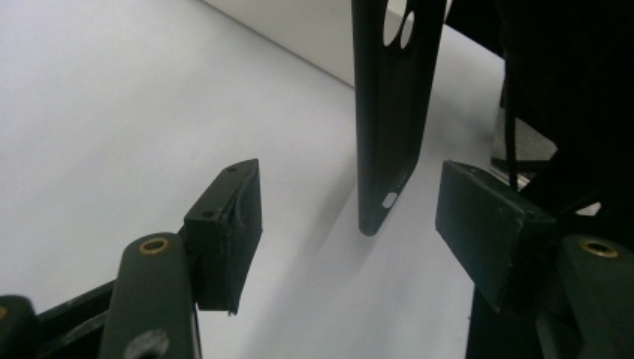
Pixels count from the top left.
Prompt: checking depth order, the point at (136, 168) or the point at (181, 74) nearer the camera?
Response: the point at (136, 168)

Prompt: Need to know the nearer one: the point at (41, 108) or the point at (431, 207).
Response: the point at (41, 108)

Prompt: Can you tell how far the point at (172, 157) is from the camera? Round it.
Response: 0.24 metres

